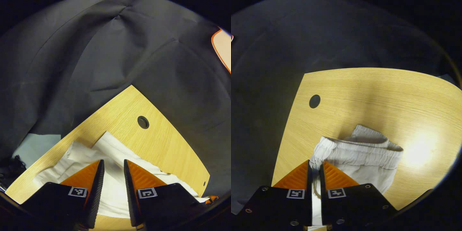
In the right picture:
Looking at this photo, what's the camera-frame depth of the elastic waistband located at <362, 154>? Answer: 18.8 centimetres
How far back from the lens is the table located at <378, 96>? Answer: 26.0 centimetres
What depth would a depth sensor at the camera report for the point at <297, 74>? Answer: 38.5 centimetres
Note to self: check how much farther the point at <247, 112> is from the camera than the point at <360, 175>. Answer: 4.1 centimetres
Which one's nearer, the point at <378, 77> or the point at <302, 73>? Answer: The point at <378, 77>
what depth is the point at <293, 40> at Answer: 26.5 centimetres
